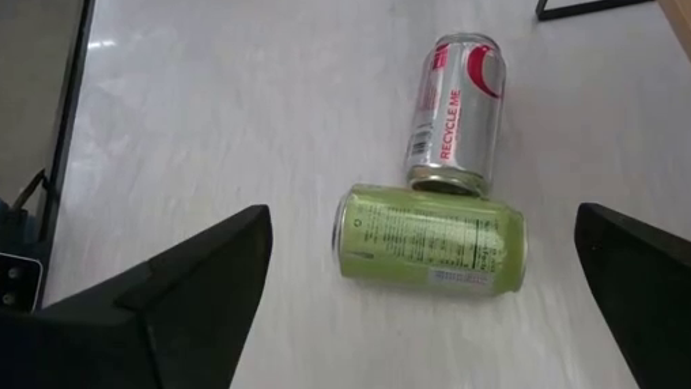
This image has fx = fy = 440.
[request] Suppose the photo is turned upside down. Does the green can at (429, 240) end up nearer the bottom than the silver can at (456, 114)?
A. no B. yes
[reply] A
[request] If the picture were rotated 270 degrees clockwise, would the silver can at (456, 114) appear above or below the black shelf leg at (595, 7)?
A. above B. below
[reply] B
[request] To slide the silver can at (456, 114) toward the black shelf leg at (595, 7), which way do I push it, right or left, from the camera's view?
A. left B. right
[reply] B
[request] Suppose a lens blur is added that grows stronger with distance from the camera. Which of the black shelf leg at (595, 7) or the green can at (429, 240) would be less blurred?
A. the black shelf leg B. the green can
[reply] B
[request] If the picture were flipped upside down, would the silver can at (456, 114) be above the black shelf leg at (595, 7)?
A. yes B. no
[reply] A
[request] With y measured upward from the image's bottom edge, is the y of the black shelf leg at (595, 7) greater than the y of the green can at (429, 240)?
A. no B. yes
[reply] B
